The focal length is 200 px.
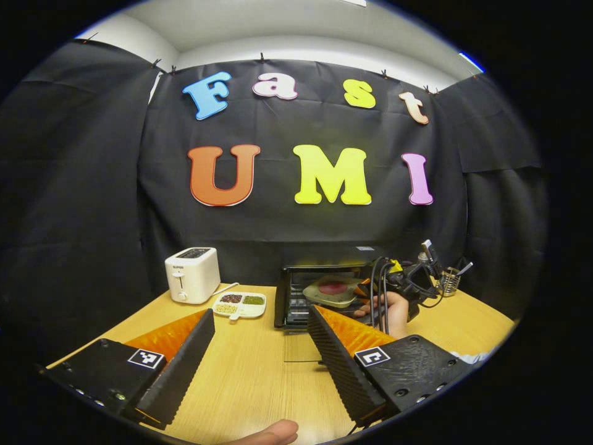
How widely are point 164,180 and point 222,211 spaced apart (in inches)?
12.30

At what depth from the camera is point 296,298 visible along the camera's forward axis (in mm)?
466

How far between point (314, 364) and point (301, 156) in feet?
2.60

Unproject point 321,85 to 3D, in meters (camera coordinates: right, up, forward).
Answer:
(0.170, 0.790, 0.778)

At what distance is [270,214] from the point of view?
2.522ft

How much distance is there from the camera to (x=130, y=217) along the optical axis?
605 millimetres

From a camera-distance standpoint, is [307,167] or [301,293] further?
[307,167]

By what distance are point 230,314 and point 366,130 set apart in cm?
99.5

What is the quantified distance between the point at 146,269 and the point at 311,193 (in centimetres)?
82.1

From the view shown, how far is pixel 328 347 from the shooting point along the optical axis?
0.10 meters

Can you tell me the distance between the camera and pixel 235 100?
72.1 cm

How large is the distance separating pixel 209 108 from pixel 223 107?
0.07m

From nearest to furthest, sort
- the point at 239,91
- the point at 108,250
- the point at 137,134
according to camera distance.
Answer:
the point at 108,250 → the point at 137,134 → the point at 239,91

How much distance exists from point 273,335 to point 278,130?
2.775 ft

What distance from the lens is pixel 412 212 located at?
815 mm

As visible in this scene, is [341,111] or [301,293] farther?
[341,111]

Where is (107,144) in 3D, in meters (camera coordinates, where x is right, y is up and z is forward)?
(-0.734, 0.374, 0.450)

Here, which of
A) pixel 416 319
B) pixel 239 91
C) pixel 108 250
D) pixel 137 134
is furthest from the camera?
pixel 239 91

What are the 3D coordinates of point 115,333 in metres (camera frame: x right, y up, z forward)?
(-0.398, -0.297, 0.231)

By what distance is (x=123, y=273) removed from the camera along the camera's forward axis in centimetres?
54.4

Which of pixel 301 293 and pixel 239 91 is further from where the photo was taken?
pixel 239 91

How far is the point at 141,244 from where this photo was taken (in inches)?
25.72

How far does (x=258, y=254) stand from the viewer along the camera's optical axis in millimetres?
762
